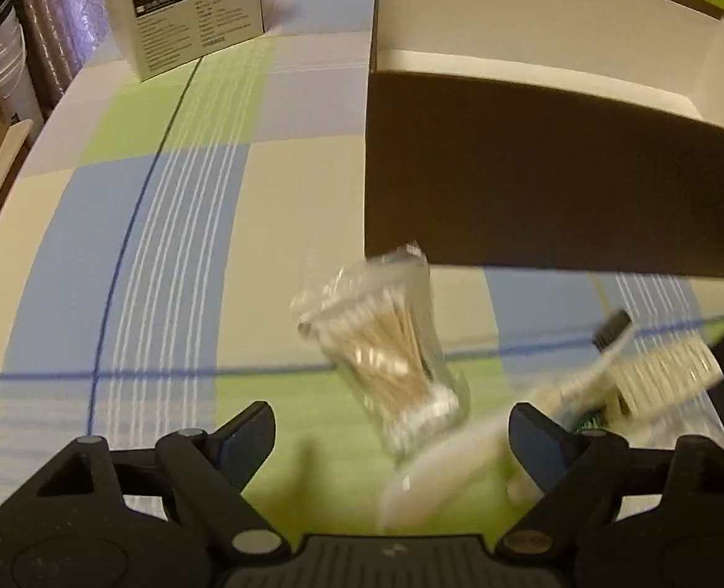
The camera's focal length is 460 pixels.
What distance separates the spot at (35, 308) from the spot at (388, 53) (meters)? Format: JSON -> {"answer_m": 0.346}
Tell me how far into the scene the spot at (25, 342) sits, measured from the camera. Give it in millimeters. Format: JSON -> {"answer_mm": 226}
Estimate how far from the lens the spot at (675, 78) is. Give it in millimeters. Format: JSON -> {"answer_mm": 356}
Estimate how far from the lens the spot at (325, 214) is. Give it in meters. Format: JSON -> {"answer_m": 0.275}
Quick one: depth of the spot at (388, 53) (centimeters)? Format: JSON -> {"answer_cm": 37.4}
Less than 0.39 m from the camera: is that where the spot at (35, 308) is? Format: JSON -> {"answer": true}
